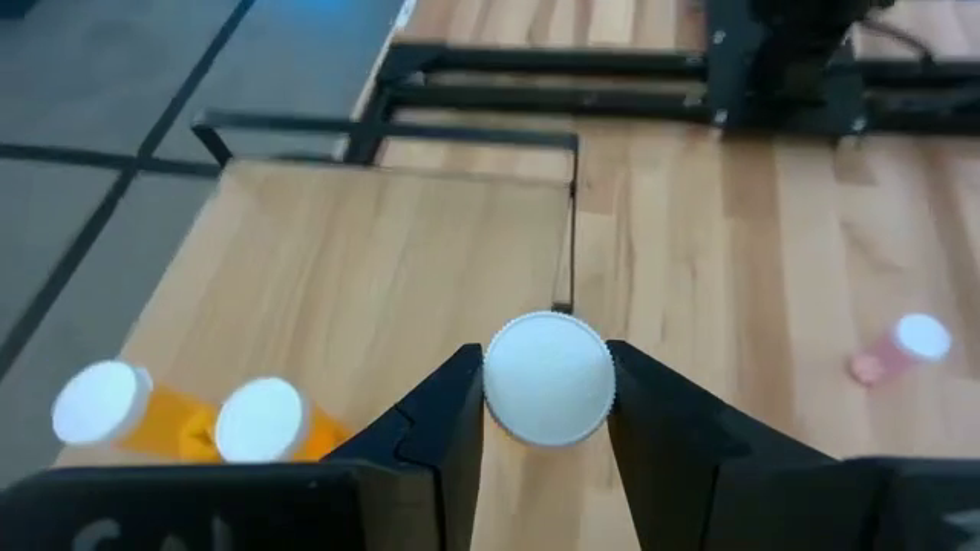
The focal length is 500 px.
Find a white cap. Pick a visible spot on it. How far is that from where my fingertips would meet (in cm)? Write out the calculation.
Where the fingertips would meet: pixel (541, 367), depth: about 11.0 cm
White cap: pixel (548, 372), depth: about 9.6 cm
Ahead = object depth - fingertip depth = 9.6 - 11.0 = -1.4 cm
Right of the fingertips: about 0.0 cm
Down from the fingertips: about -0.1 cm
Total distance = sqrt(ahead^2 + right^2 + down^2) = sqrt((-1.4)^2 + 0.0^2 + (-0.1)^2) = 1.4 cm
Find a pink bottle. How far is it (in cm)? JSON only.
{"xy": [913, 345], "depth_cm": 27.8}
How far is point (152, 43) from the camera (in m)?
2.069
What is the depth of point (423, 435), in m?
0.066
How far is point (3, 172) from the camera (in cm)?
178.2
